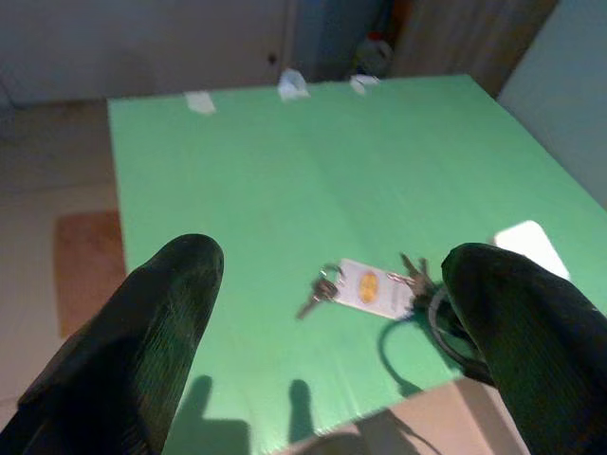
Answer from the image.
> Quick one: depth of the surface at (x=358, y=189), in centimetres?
48
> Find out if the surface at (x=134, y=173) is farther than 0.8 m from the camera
No
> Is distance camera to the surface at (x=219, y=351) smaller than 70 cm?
Yes
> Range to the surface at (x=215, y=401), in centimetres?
32
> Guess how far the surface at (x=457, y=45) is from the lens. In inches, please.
35
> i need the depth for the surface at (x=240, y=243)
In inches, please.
16
